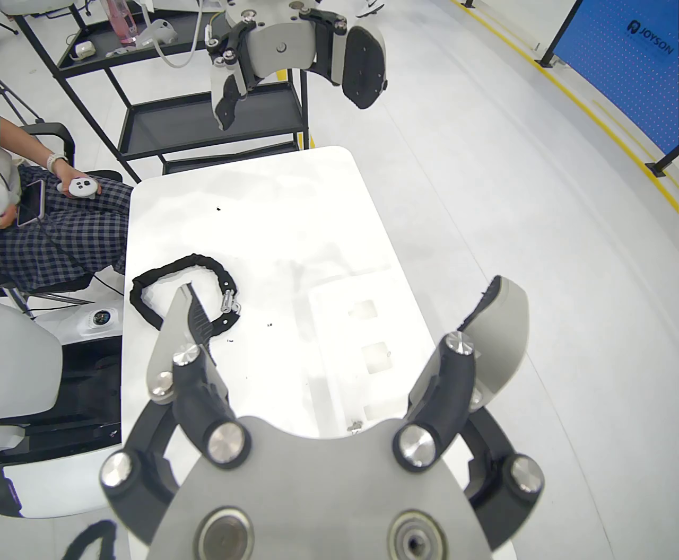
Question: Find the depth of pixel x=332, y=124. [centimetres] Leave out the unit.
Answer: 173.2

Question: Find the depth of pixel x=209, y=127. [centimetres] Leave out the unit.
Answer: 105.4

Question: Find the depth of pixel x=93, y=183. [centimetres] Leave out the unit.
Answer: 64.6

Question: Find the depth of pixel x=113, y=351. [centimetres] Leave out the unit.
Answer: 74.4

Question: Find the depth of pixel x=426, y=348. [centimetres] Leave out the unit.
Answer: 46.8

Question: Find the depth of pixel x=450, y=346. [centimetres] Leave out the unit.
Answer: 8.2

